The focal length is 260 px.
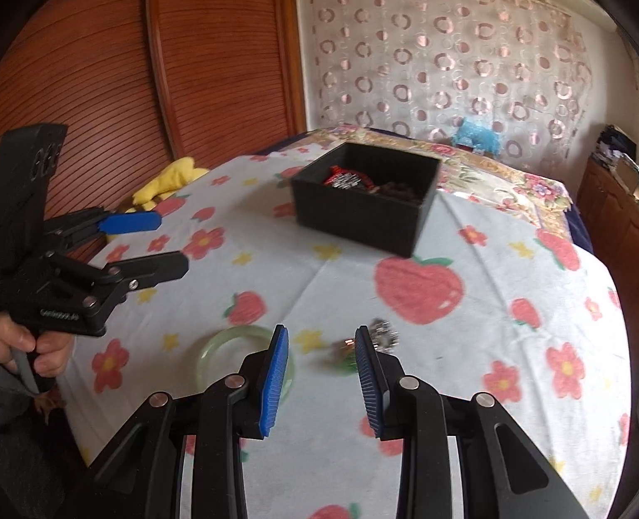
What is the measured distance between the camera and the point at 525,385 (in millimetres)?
122

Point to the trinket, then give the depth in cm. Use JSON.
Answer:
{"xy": [383, 336], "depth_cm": 17.0}

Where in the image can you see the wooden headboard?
(114, 73)

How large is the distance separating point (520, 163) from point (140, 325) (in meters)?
2.197

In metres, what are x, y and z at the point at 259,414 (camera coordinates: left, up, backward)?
(0.018, -0.047, -0.066)

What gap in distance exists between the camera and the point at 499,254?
0.219m

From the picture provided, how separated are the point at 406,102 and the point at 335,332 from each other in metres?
2.063

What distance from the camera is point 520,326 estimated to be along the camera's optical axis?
0.517 ft

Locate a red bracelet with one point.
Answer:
(362, 179)

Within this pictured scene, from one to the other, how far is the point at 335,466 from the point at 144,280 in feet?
0.489

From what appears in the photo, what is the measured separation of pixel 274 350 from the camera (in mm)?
97

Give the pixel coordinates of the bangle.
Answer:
(229, 342)

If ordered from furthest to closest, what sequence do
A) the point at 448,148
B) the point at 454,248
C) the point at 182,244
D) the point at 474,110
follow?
the point at 474,110 → the point at 448,148 → the point at 182,244 → the point at 454,248

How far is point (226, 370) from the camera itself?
159 millimetres

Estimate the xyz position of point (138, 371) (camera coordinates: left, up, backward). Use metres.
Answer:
(0.149, -0.089, -0.156)

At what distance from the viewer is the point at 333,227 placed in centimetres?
24.9

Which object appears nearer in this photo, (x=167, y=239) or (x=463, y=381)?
(x=463, y=381)

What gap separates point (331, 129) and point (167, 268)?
143.3 cm

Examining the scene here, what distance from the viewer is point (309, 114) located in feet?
6.991

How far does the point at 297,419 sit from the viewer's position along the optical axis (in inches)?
5.23

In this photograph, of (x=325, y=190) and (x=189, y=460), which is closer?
(x=189, y=460)
